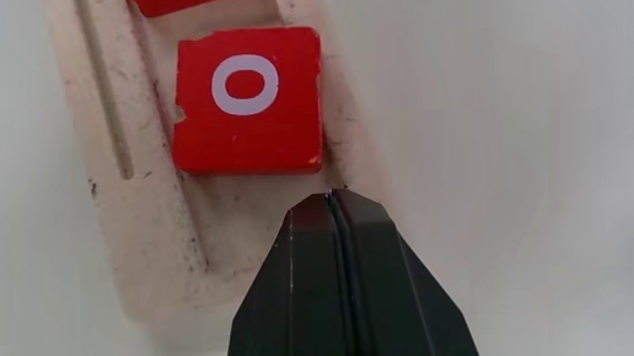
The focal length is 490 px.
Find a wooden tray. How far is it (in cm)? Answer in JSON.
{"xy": [187, 238], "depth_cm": 9.4}
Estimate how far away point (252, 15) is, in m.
0.11
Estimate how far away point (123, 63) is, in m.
0.10
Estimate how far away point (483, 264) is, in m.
0.10
